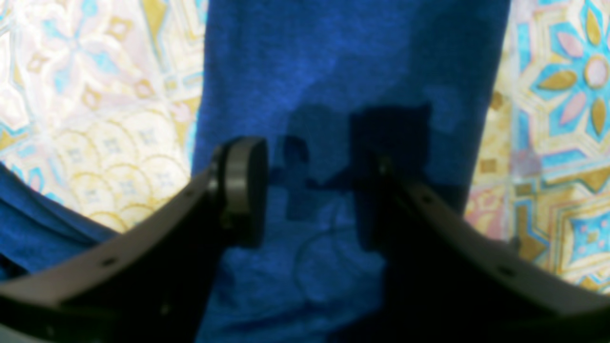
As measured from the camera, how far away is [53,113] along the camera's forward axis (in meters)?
0.162

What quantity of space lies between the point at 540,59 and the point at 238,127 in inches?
5.90

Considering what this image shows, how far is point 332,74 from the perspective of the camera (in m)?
0.127

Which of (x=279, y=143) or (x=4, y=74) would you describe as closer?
(x=279, y=143)

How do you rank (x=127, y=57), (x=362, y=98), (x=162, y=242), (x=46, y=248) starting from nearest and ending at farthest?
(x=162, y=242), (x=362, y=98), (x=127, y=57), (x=46, y=248)

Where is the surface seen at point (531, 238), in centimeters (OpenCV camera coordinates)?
(12.7, 3.7, 14.5)

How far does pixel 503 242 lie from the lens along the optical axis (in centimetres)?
14.8

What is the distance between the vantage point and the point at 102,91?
0.507 feet

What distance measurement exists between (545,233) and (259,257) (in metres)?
0.160

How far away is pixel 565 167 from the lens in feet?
0.439

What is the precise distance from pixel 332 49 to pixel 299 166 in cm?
6.1

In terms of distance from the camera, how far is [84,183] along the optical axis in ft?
0.566

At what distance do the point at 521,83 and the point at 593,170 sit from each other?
0.061 m

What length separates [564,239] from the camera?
14.3 cm

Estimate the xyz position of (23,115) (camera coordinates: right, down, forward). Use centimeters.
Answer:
(-18.2, -3.7, 16.5)

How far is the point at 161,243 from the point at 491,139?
15.2cm

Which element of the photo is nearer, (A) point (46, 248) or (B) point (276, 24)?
(B) point (276, 24)

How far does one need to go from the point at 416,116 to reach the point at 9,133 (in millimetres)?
252

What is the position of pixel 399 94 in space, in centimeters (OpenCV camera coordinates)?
(4.3, -3.6, 11.9)

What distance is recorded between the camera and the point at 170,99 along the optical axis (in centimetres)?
15.1

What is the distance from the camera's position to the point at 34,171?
0.575 feet

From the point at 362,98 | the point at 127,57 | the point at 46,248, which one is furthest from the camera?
the point at 46,248

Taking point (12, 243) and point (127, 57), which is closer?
point (127, 57)
